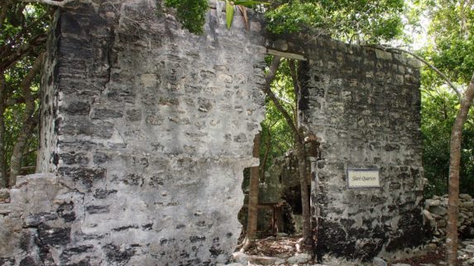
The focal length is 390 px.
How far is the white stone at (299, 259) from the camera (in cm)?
623.4
